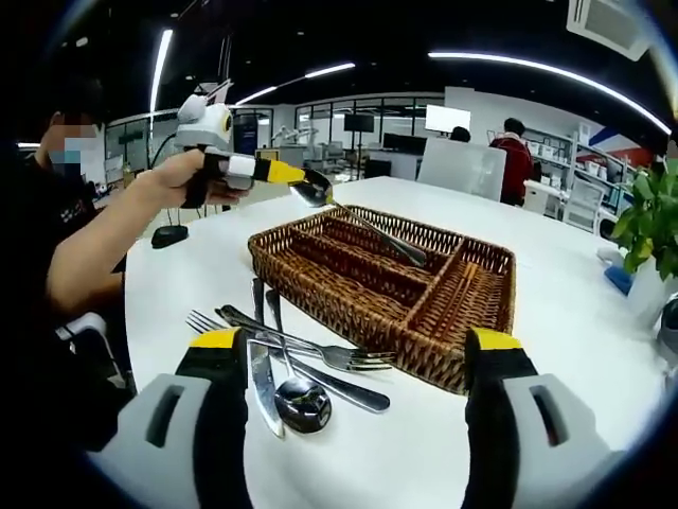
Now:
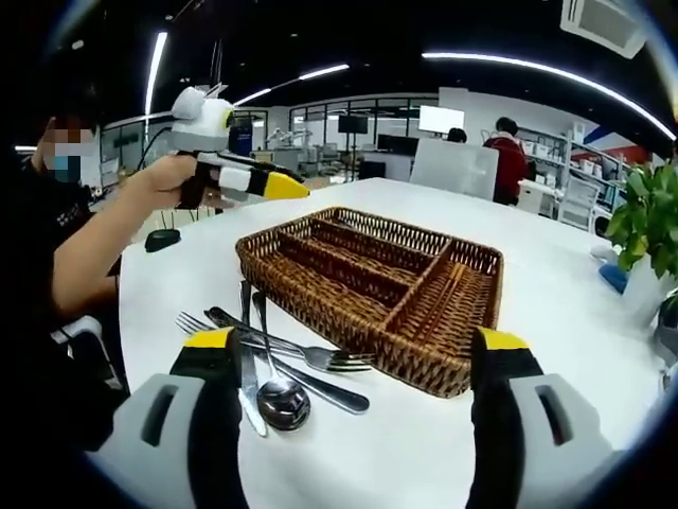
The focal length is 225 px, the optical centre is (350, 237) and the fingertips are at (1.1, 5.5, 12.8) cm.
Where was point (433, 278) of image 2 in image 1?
[447, 277]
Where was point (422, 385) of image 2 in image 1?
[440, 383]
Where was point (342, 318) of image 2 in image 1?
[362, 317]
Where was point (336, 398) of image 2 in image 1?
[356, 397]
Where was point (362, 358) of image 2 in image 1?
[380, 357]
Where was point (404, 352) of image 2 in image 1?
[425, 350]
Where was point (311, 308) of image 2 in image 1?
[329, 306]
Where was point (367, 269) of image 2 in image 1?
[383, 267]
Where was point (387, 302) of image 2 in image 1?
[403, 301]
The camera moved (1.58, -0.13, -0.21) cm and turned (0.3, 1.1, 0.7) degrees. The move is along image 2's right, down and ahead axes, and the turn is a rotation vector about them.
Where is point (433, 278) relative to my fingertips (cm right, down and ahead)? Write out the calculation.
Same point in image 1: (447, 277)
Lens distortion: small
Without the rotation = (447, 277) rotated by (-0.3, -1.1, -0.7) degrees = (442, 277)
Shift in x = 442 - 433 = 9 px, too small to triangulate
Estimated depth: about 30.1 cm
Right of the camera: about 11.8 cm
Down from the camera: about 5.8 cm
From the fingertips = (right, down, depth) - fingertips = (11.8, 5.8, 30.1) - (1.1, 5.5, 12.8) = (10.7, 0.3, 17.3) cm
Is that point where the fingertips would close? no
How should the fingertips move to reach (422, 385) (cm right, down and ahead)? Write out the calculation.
Same point in image 1: (440, 383)
Lens distortion: too large to triangulate
Estimated depth: about 15.8 cm
Right of the camera: about 6.2 cm
Down from the camera: about 13.0 cm
From the fingertips = (right, down, depth) - fingertips = (6.2, 13.0, 15.8) - (1.1, 5.5, 12.8) = (5.1, 7.5, 3.0) cm
Is that point where the fingertips would close? no
